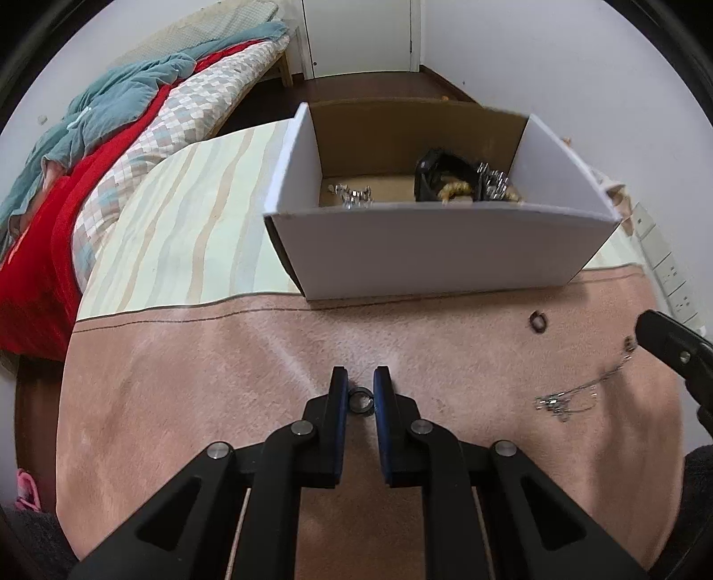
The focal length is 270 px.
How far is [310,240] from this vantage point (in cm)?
10.8

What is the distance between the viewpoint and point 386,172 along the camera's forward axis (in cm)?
20.4

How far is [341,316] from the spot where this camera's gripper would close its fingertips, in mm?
36

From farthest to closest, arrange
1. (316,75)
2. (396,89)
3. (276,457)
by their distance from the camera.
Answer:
(316,75) > (396,89) > (276,457)

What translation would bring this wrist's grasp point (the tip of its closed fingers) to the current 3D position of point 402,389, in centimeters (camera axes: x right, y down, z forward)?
(2.2, 0.9, 0.1)

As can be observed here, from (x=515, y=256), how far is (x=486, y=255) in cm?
1.8

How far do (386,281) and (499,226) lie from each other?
62mm

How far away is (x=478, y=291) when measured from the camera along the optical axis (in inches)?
6.01

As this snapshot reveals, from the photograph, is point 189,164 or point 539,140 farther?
point 189,164

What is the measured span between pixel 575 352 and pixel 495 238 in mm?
101

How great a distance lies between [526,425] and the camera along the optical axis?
0.382ft

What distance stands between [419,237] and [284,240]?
0.055 meters

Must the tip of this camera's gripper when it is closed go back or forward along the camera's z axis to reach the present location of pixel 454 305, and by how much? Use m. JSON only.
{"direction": "forward", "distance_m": 0.021}

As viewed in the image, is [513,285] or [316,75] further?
[316,75]

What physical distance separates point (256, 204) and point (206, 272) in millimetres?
70

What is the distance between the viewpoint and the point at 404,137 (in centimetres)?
17.5

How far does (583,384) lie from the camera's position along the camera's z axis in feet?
0.400

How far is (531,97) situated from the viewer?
2.270ft

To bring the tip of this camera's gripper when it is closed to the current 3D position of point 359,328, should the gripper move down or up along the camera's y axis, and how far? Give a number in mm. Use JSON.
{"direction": "up", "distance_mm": 21}

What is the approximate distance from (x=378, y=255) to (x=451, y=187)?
11.6 cm

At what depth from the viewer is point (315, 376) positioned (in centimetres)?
13.7

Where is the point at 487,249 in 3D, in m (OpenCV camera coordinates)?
(0.061, -0.025, 0.117)

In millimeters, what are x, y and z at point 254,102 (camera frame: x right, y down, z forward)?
(-718, -1377, 1402)

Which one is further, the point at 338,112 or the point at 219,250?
the point at 219,250

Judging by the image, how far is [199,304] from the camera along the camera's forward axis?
0.526ft

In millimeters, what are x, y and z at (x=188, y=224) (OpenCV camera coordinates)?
(-149, -69, 199)

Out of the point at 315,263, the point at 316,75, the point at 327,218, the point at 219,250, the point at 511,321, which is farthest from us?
the point at 316,75
